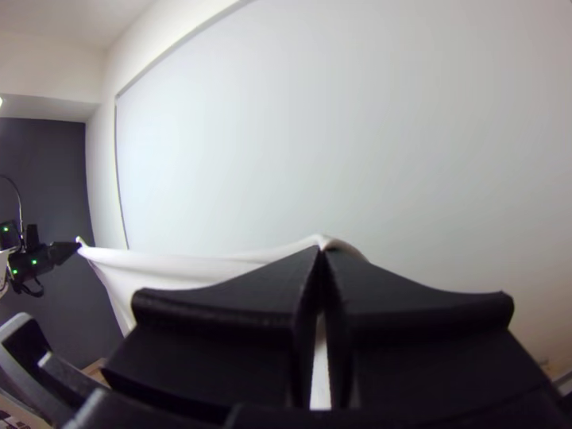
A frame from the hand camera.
[request] Compare the depth of the spot at x=488, y=188 and the spot at x=281, y=280; which is closer to the camera?
[reply] the spot at x=281, y=280
[request] Distance of the spot at x=358, y=210 relative to the spot at x=281, y=280?
[reply] roughly 566 mm
[request] What's the camera's distance to the spot at x=160, y=252?
[reply] roughly 988 mm
[request] distance camera the spot at x=416, y=173
[reply] roughly 530 mm
[request] please estimate depth for the spot at x=358, y=210
[reply] roughly 606 mm
